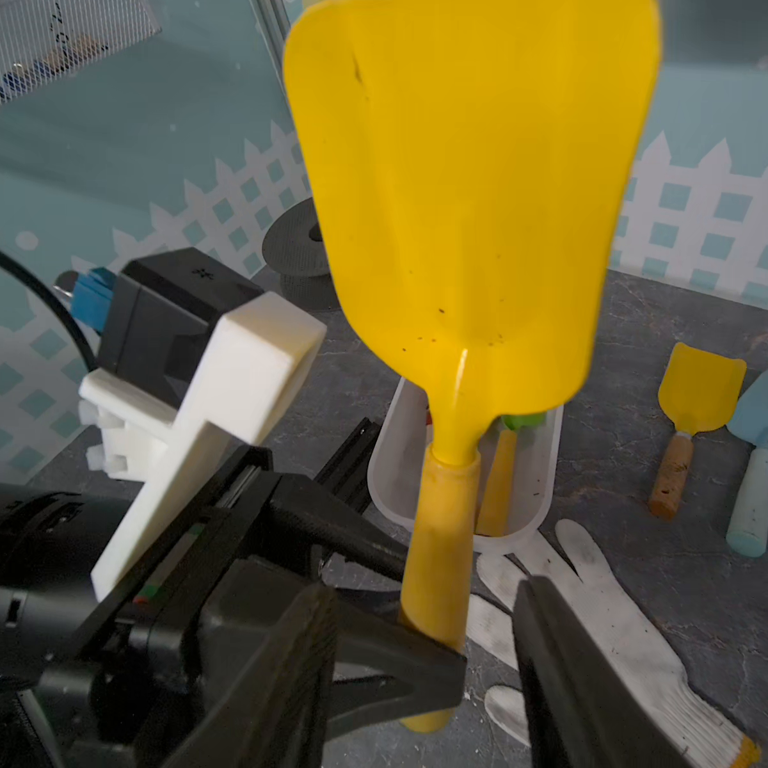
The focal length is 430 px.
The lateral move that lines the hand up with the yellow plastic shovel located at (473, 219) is ten millimetres right.
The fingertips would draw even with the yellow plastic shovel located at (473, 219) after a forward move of thirty-six millimetres.
